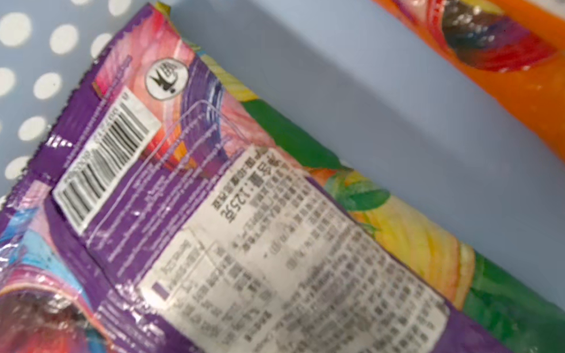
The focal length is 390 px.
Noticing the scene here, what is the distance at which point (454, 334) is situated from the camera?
94 millimetres

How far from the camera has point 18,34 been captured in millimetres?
94

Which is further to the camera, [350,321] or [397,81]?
[397,81]

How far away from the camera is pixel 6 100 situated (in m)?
0.102

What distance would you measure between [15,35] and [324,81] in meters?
0.087

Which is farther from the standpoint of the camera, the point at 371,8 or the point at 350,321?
the point at 371,8

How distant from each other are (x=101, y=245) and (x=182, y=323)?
0.031 metres

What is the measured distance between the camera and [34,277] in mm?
111

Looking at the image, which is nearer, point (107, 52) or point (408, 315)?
point (408, 315)

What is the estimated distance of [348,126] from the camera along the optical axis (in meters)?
0.124

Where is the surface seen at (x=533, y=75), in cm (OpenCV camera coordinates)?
(5.5, -2.1, 9.1)

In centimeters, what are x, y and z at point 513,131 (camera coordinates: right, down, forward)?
(6.2, -1.1, 11.2)

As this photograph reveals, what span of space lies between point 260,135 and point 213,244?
0.029 metres

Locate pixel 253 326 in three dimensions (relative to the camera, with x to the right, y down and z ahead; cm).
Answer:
(-0.8, 3.6, 9.8)

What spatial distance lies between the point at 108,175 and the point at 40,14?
0.142 ft

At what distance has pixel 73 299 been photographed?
0.353ft

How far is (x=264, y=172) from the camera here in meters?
0.099

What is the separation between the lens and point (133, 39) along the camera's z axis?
110 millimetres

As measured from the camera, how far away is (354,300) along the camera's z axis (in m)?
0.096

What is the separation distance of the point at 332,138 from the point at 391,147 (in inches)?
0.70

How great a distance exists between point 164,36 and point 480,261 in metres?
0.108
